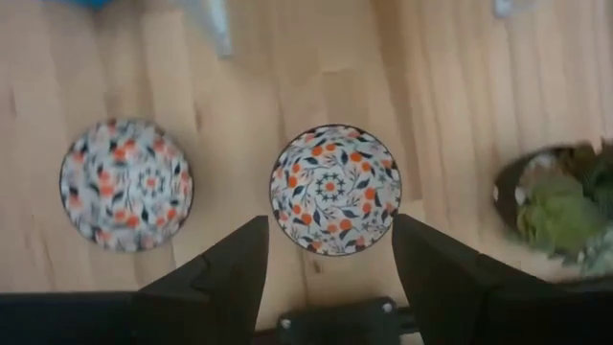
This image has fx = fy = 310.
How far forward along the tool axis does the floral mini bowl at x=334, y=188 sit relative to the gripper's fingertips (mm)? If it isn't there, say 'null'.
around 206 mm
